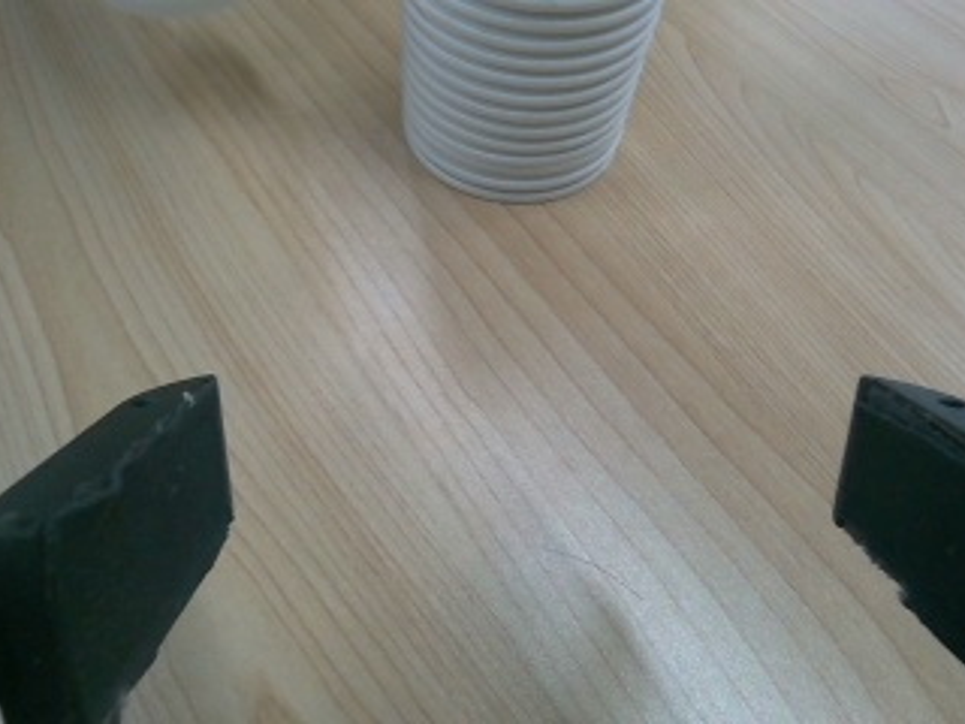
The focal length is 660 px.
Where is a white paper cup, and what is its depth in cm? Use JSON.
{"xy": [520, 67], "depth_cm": 16.5}
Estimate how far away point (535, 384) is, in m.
0.174
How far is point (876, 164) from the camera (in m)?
0.224
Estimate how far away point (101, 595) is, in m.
0.063
